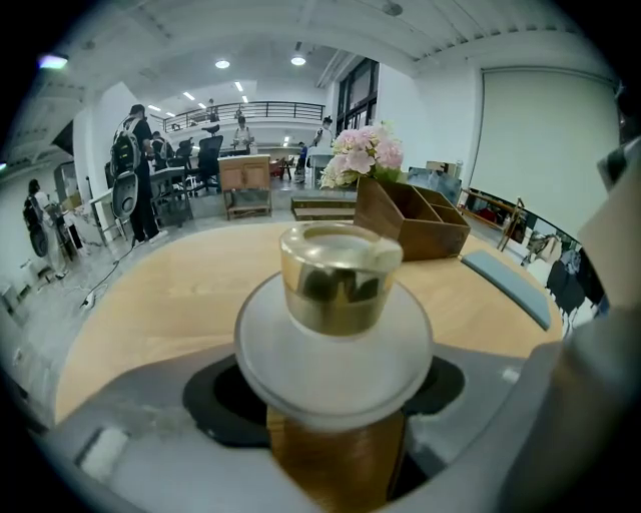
Find a gold cap. Give the pixel, then the depth in centimeters.
(340, 278), 6.9 centimeters
From where this photo was taken, how far away is pixel (237, 252)?
22.2 centimeters.
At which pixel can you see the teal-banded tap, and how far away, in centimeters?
No teal-banded tap in view.
